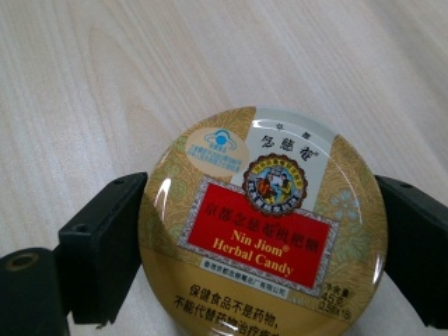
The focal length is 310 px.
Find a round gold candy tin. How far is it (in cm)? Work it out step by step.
Pixel: (262, 227)
Edges: (139, 221), (385, 221)
Apparent span = 385 - 139 = 246 px
True span ≈ 5.9 cm
Distance = focal length × true span / apparent span = 310 × 5.9 / 246 = 7.4 cm
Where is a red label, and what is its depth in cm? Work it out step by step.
Pixel: (277, 244)
Edges: (197, 212), (322, 257)
Apparent span = √((322 - 197)² + (257 - 212)²) = 133 px
True span ≈ 3.1 cm
Distance = focal length × true span / apparent span = 310 × 3.1 / 133 = 7.2 cm
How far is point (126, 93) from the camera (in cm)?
12.8
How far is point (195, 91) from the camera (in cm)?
12.7
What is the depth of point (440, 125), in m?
0.122
